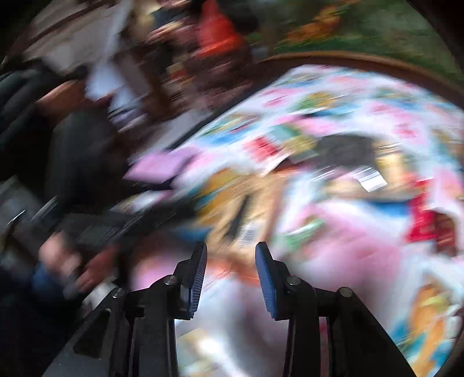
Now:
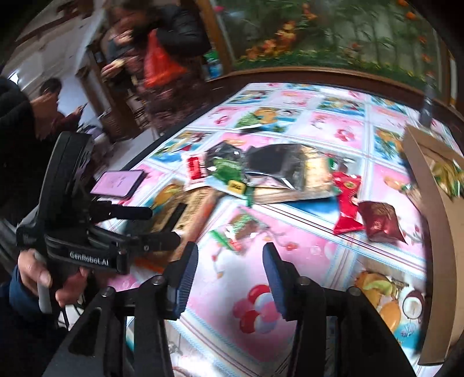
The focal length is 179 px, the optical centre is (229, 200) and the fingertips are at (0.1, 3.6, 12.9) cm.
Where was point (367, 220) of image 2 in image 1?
[436, 232]
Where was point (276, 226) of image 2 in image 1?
[347, 229]
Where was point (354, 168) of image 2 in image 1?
[419, 170]
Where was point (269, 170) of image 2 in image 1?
[342, 164]
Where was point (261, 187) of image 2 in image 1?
[335, 183]
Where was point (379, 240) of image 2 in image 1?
[444, 254]
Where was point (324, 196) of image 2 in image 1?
[397, 200]
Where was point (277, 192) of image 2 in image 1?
[351, 191]
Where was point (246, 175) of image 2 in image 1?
[316, 167]
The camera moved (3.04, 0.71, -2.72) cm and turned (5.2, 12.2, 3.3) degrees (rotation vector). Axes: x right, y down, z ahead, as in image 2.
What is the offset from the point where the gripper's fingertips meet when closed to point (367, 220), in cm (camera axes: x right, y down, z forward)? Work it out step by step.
In image 1: (436, 232)
Lens distortion: too large to triangulate
Depth ≈ 12.7 cm
Right of the camera ≈ 12.8 cm
Down from the camera ≈ 1.9 cm
From the fingertips = (right, down, depth) − fingertips = (12.8, 1.9, 12.7) − (0.1, 3.6, 12.9) = (12.7, -1.7, -0.2) cm
Between the fingers? no
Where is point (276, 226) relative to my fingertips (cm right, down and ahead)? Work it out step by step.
In image 1: (347, 229)
Lens distortion: too large to triangulate
Depth ≈ 18.2 cm
Right of the camera ≈ 5.0 cm
Down from the camera ≈ 2.7 cm
From the fingertips = (right, down, depth) − fingertips = (5.0, 2.7, 18.2) − (0.1, 3.6, 12.9) = (4.9, -0.9, 5.3) cm
Between the fingers? no
